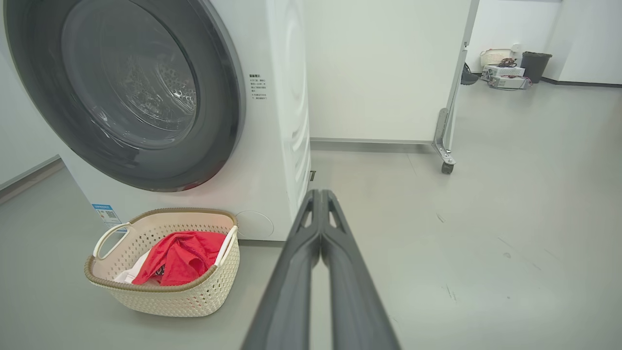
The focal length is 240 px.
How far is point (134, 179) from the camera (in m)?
0.574
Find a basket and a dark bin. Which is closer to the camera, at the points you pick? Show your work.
Basket: pixel (184, 299), depth ≈ 47.9 cm
Dark bin: pixel (534, 65), depth ≈ 246.2 cm
Comparison: 47.9 < 246.2
Closer to the camera: basket
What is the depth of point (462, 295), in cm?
55.5
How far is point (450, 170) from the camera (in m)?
0.999
